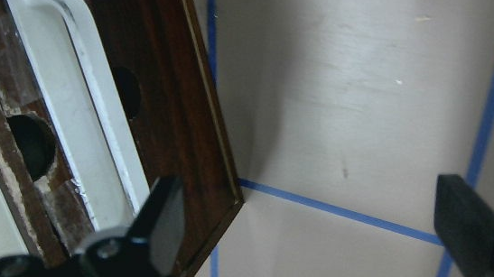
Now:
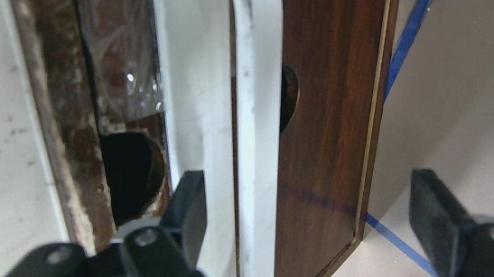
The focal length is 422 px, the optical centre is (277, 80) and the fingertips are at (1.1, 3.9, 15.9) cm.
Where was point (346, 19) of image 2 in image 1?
[159, 33]
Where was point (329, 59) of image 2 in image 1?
[156, 61]
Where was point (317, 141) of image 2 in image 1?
[169, 120]
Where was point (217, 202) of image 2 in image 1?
[100, 160]
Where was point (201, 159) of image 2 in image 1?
[78, 128]
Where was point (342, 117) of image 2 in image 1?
[184, 103]
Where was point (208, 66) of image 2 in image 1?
[64, 67]
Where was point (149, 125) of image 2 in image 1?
[35, 108]
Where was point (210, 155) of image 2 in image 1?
[84, 126]
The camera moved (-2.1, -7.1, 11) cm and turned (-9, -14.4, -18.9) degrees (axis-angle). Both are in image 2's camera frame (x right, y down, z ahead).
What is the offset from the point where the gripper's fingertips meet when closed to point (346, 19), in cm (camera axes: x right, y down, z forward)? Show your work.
Same point in image 1: (159, 33)
Lens distortion: small
Without the rotation = (159, 33) rotated by (9, 14.4, 18.9) degrees = (297, -51)
Shift in y = -51 - 19 = -70 px
Pixels from centre = -51 - 80 = -131 px
Depth = (focal length · move down - pixels from centre · move ahead) / shift = (422 · (-7.1) - (-131) · 11) / (-70) = (-2996.2 - (-1441)) / (-70) = -1555.2 / (-70) = 22.2 cm
Right of the camera = (x - centre x) · depth / focal length = (346 - 277) · 22.2 / 422 = 3.6 cm
Down from the camera = (y - centre y) · depth / focal length = (19 - 80) · 22.2 / 422 = -3.2 cm
From the fingertips = (right, down, depth) - fingertips = (3.6, -3.2, 22.2) - (1.1, 3.9, 15.9) = (2.5, -7.1, 6.3) cm
Is that point where the fingertips would close? no
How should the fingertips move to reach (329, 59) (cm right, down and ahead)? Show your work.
Same point in image 1: (156, 61)
Lens distortion: small
Without the rotation = (156, 61) rotated by (9, 14.4, 18.9) degrees = (285, -25)
Shift in y = -25 - 59 = -84 px
Pixels from centre = -25 - 80 = -105 px
Depth = (focal length · move down - pixels from centre · move ahead) / shift = (422 · (-7.1) - (-105) · 11) / (-84) = (-2996.2 - (-1155)) / (-84) = -1841.2 / (-84) = 21.9 cm
Right of the camera = (x - centre x) · depth / focal length = (329 - 277) · 21.9 / 422 = 2.7 cm
Down from the camera = (y - centre y) · depth / focal length = (59 - 80) · 21.9 / 422 = -1.1 cm
From the fingertips = (right, down, depth) - fingertips = (2.7, -1.1, 21.9) - (1.1, 3.9, 15.9) = (1.6, -5.0, 6.0) cm
Is that point where the fingertips would close? no
